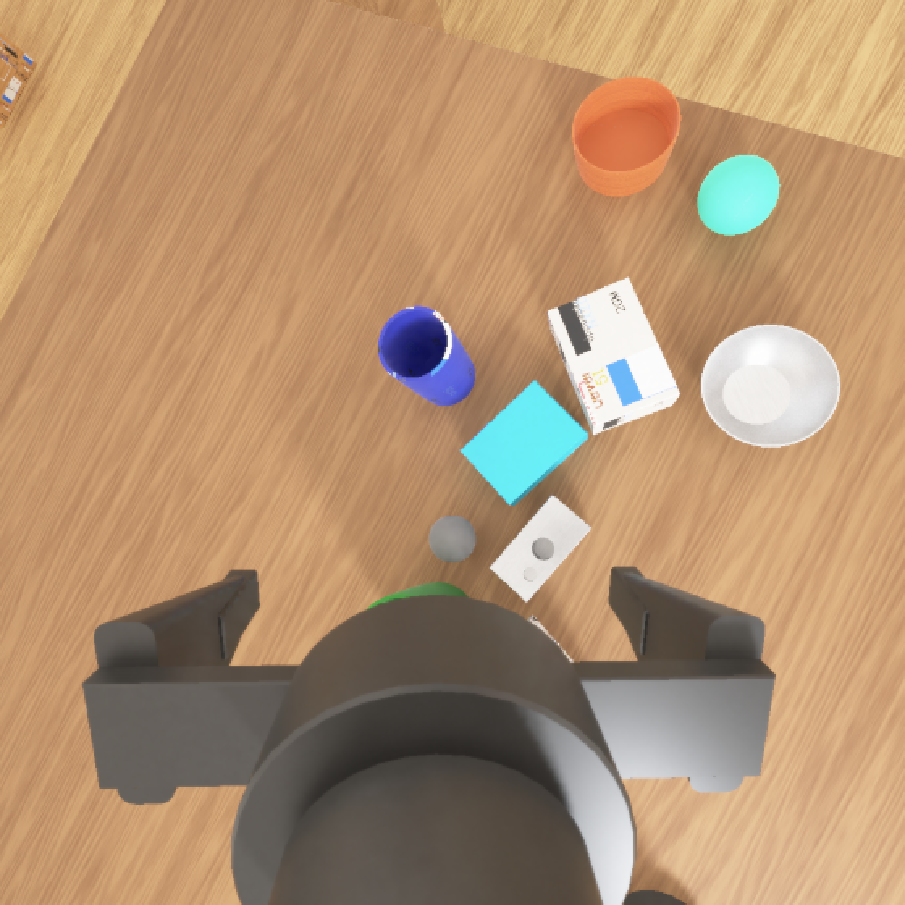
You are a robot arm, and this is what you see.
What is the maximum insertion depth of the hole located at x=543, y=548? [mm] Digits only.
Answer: 22
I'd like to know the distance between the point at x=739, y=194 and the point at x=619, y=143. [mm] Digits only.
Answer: 139
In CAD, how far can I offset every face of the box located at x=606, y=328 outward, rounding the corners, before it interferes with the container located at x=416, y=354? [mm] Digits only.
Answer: 79
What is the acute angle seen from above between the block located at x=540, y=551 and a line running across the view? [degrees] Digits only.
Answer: 48
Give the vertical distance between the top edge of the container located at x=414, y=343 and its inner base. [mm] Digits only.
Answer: 101
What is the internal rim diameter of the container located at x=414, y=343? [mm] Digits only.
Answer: 56
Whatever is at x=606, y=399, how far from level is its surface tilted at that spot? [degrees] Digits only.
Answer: 0
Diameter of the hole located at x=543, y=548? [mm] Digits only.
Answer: 19
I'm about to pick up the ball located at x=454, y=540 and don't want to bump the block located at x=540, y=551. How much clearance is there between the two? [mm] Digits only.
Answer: 23
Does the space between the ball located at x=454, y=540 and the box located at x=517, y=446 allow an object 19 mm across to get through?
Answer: yes
